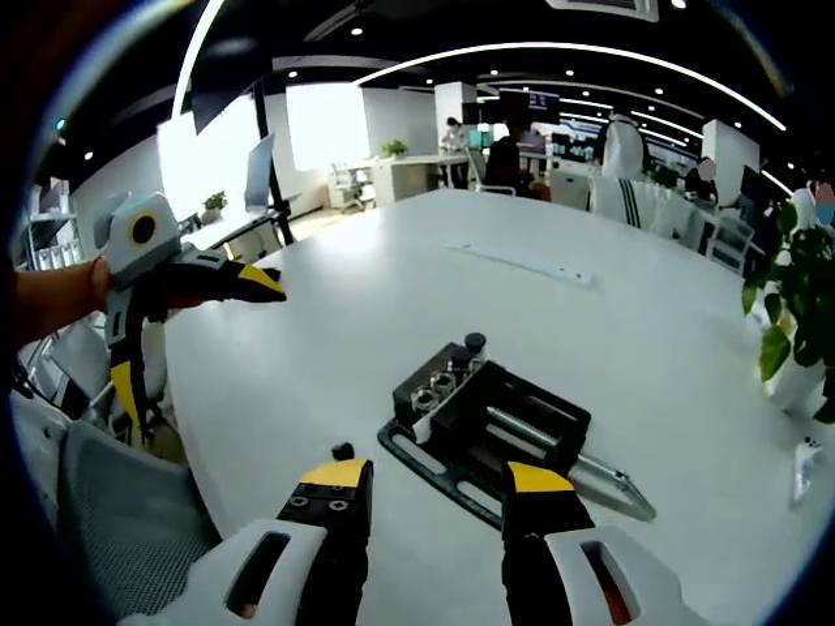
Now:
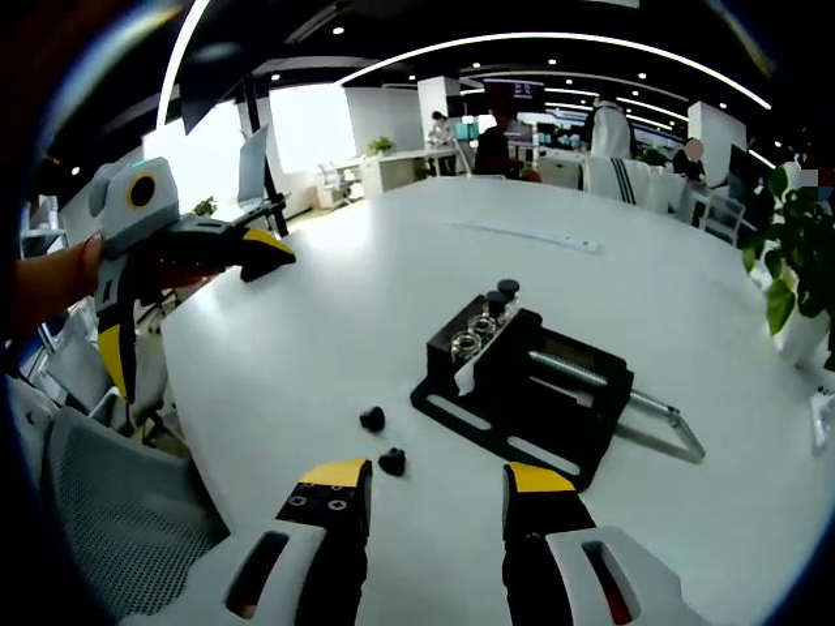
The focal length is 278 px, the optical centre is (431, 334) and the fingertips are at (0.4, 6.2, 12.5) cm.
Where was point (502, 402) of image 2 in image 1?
[459, 450]
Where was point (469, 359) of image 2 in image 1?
[426, 413]
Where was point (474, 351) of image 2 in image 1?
[432, 406]
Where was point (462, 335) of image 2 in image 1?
[423, 389]
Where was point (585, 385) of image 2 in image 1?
[536, 443]
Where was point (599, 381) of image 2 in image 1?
[549, 441]
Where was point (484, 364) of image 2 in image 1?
[441, 417]
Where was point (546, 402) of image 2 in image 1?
[499, 454]
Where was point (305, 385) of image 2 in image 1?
[290, 410]
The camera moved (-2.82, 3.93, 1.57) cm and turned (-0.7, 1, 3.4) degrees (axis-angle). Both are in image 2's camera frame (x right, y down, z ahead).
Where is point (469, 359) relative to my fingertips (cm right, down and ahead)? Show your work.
In image 1: (426, 413)
Lens distortion: small
With the camera's turn undone = (426, 413) rotated by (0.7, -1, -3.4) degrees = (426, 410)
Disparity in y = 410 - 359 = 51 px
Pixels from centre = 410 - 334 = 76 px
Depth = (focal length * move down - pixels from centre * move ahead) / disparity = (278 * 3.93 - 76 * 1.57) / 51 = (1092.54 - 119.32) / 51 = 973.22 / 51 = 19.1 cm
Right of the camera = (x - centre x) * depth / focal length = (469 - 431) * 19.1 / 278 = 2.6 cm
Down from the camera = (y - centre y) * depth / focal length = (359 - 334) * 19.1 / 278 = 1.7 cm
Offset = (right, down, depth) - fingertips = (2.6, 1.7, 19.1) - (0.4, 6.2, 12.5) = (2.2, -4.5, 6.6) cm
Between the fingers? no
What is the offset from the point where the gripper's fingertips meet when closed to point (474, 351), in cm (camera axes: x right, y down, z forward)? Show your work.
In image 1: (432, 406)
Lens distortion: small
With the camera's turn undone = (432, 406) rotated by (0.7, -1, -3.4) degrees = (431, 402)
Disparity in y = 402 - 351 = 51 px
Pixels from centre = 402 - 334 = 68 px
Depth = (focal length * move down - pixels from centre * move ahead) / disparity = (278 * 3.93 - 68 * 1.57) / 51 = (1092.54 - 106.76) / 51 = 985.78 / 51 = 19.3 cm
Right of the camera = (x - centre x) * depth / focal length = (474 - 431) * 19.3 / 278 = 3.0 cm
Down from the camera = (y - centre y) * depth / focal length = (351 - 334) * 19.3 / 278 = 1.2 cm
Offset = (right, down, depth) - fingertips = (3.0, 1.2, 19.3) - (0.4, 6.2, 12.5) = (2.6, -5.0, 6.8) cm
Between the fingers? no
